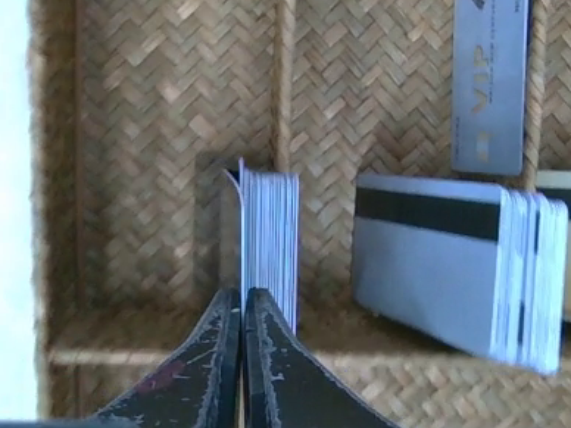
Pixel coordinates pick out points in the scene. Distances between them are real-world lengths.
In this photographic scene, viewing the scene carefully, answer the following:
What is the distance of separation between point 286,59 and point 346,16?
0.224ft

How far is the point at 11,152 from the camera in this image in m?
0.262

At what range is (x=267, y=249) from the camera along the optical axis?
0.669 feet

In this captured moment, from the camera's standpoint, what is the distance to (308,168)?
0.272 meters

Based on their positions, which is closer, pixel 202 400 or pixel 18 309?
pixel 202 400

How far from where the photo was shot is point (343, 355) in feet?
0.727

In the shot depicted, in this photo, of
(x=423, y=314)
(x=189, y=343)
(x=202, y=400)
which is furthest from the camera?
(x=423, y=314)

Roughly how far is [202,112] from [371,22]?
0.263ft

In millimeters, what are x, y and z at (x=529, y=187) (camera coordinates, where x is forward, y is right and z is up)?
(218, 82, 9)

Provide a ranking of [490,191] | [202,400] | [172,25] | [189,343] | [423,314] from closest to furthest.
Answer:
[202,400]
[189,343]
[490,191]
[423,314]
[172,25]

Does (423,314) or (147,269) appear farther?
(147,269)

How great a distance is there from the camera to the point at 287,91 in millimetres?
215

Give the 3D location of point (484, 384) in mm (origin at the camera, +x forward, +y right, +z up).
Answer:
(288, 89, -76)

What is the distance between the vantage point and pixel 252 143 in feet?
0.883

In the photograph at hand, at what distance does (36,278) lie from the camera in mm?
208

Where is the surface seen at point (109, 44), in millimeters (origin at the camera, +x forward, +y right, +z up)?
(261, -73, 70)

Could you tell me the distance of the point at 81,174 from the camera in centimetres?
26.2

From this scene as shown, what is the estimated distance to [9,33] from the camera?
25.8 cm

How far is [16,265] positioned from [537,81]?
0.708 ft

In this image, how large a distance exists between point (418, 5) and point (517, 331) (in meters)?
0.142

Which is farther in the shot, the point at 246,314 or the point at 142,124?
the point at 142,124

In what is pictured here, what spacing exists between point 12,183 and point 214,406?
0.214m
